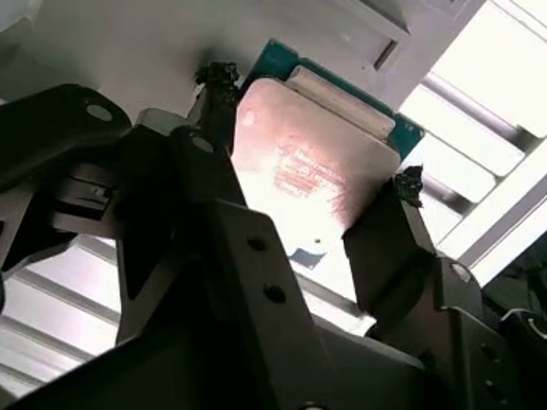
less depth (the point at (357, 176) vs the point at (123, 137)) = the point at (123, 137)
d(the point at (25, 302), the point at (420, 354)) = 11 inches
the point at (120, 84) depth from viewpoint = 9 inches
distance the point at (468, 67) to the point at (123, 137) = 7 inches
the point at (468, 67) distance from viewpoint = 9 inches
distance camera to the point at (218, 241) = 3 inches
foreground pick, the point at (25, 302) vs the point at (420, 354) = the point at (420, 354)
